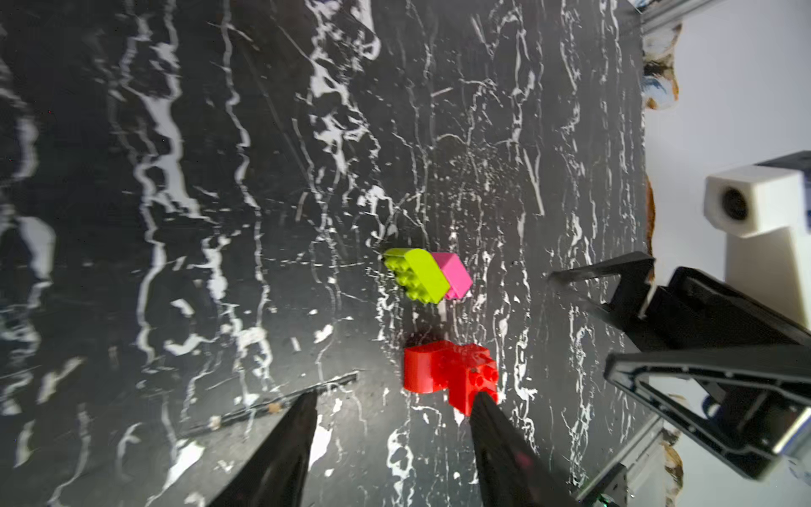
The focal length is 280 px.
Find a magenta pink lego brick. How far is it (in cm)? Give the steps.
Location: (452, 266)
Edge pixels: (446, 253), (461, 297)
Size in pixels = √((461 - 446)² + (297 - 253)²) = 46 px
Real size ≈ 3.7 cm
Distance from the camera = focal length × real size / size in pixels = 280 × 3.7 / 46 = 22.5 cm
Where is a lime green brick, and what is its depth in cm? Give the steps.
Location: (412, 263)
Edge pixels: (400, 248), (437, 303)
Size in pixels = √((437 - 400)² + (303 - 248)²) = 66 px
Real size ≈ 4.9 cm
Distance from the camera = focal length × real size / size in pixels = 280 × 4.9 / 66 = 20.8 cm
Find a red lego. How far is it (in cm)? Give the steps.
Location: (443, 365)
Edge pixels: (404, 375), (497, 379)
Size in pixels = √((497 - 404)² + (379 - 375)²) = 93 px
Real size ≈ 7.3 cm
Distance from the camera = focal length × real size / size in pixels = 280 × 7.3 / 93 = 22.0 cm
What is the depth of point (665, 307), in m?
0.213
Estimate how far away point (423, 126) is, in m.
0.251
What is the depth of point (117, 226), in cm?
14.7
